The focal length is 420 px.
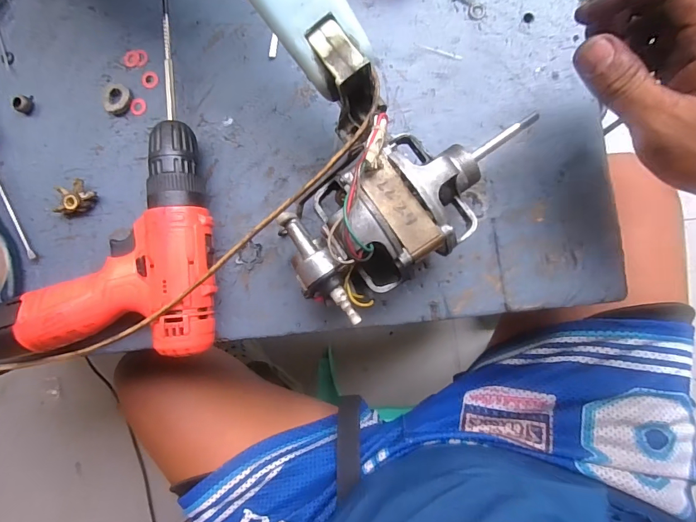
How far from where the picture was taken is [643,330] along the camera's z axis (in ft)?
1.358

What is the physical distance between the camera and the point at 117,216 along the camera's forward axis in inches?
14.16

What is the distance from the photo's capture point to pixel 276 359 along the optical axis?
986 mm

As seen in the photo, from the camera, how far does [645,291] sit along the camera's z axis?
428 mm

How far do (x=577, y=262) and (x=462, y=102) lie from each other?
15.5cm

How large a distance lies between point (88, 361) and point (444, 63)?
105.0 cm

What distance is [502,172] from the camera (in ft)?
1.137

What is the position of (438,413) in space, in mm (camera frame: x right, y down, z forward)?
(98, 169, 475)

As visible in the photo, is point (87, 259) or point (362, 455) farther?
point (362, 455)

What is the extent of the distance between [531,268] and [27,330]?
395 mm

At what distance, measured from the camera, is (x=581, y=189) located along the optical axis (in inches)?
13.47

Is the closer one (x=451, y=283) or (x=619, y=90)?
(x=619, y=90)

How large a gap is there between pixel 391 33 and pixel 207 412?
0.445 metres

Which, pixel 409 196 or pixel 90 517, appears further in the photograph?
pixel 90 517

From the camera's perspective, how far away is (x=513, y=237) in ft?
1.122

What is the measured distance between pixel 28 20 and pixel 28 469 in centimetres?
121.4

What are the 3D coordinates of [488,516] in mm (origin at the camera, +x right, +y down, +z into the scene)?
(99, 183, 310)

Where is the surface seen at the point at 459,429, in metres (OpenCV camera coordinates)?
(0.114, 0.174, 0.447)

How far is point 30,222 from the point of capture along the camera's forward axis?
35.8cm

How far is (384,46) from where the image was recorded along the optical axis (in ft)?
1.163

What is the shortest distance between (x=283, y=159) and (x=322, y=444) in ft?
1.038

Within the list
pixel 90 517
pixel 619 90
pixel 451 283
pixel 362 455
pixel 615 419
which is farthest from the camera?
pixel 90 517

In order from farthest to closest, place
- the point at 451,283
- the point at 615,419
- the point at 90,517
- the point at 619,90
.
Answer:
1. the point at 90,517
2. the point at 615,419
3. the point at 451,283
4. the point at 619,90
